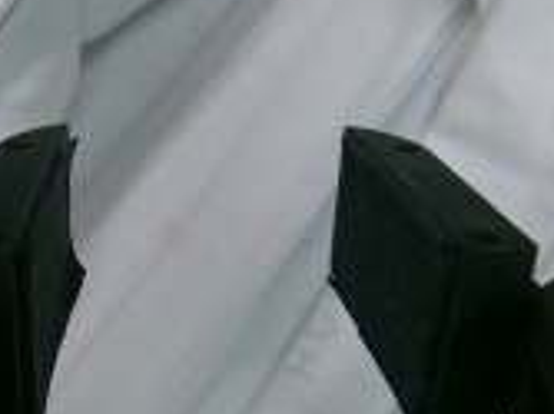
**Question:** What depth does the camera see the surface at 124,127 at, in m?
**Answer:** 0.247 m

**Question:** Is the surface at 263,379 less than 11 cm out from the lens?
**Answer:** no

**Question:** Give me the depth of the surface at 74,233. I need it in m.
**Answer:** 0.235 m

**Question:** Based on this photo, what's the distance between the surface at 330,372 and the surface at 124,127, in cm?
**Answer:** 11.0 cm

